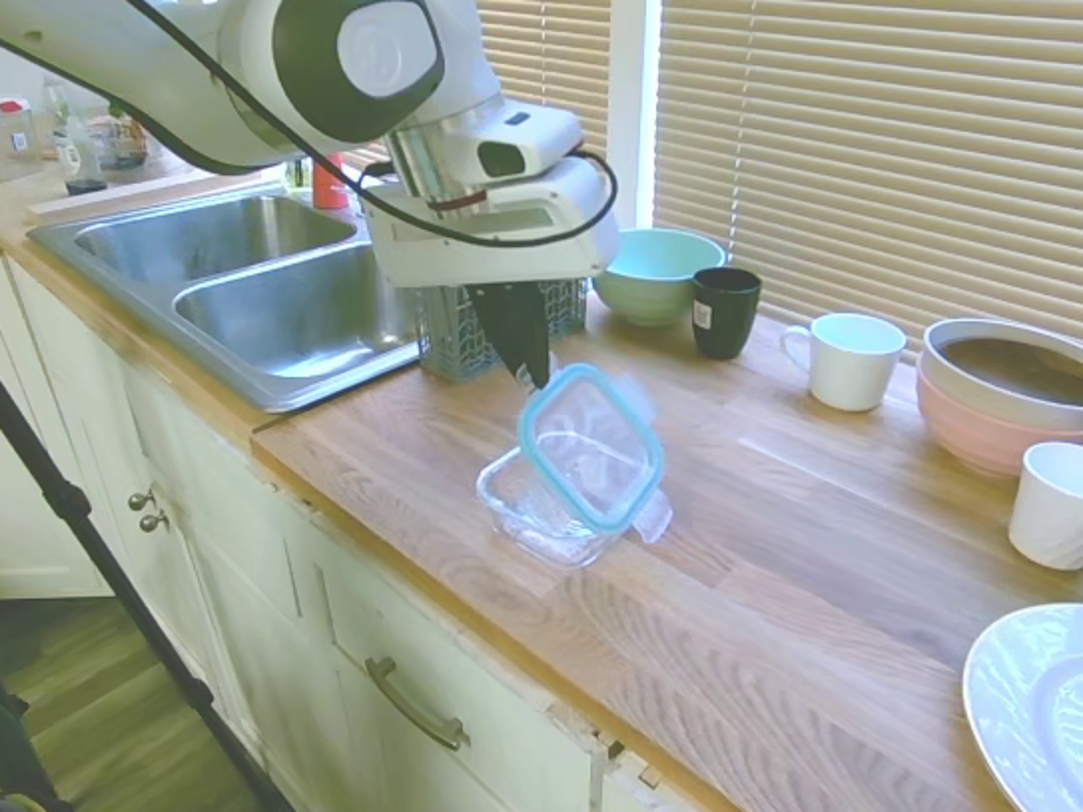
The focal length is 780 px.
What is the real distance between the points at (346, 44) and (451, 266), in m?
0.205
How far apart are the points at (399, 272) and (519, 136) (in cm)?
17.4
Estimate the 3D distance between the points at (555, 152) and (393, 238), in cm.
16.6
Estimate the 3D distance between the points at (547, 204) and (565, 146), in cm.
3.8
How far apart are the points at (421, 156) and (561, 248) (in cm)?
10.8
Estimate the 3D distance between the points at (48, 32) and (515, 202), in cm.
26.8
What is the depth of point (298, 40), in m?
0.388
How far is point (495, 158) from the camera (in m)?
0.491
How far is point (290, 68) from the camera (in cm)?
39.1
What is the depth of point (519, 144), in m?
0.481
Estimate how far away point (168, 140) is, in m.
0.473
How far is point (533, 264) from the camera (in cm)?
54.5
